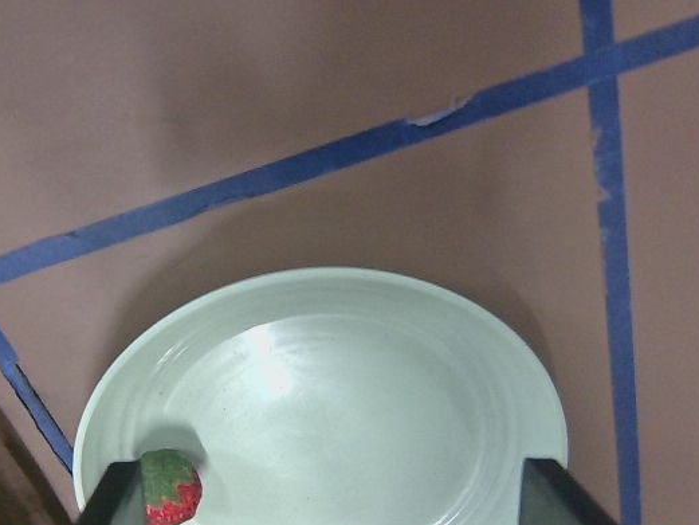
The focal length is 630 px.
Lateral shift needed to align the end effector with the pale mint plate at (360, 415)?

Right: 1.7 cm

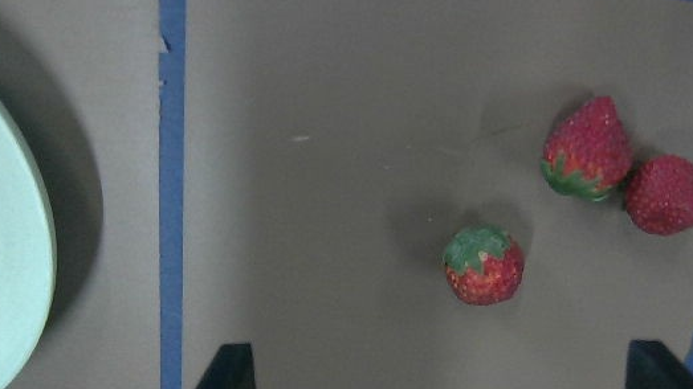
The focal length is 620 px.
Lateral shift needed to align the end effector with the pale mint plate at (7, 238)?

Left: 16.5 cm

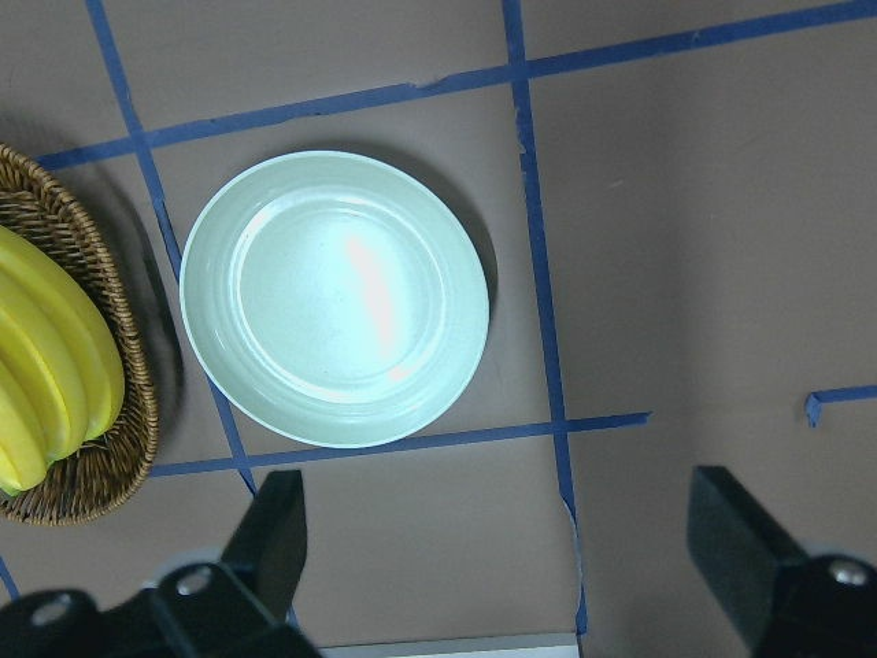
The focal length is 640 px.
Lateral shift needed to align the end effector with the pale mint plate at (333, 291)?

Left: 9.3 cm

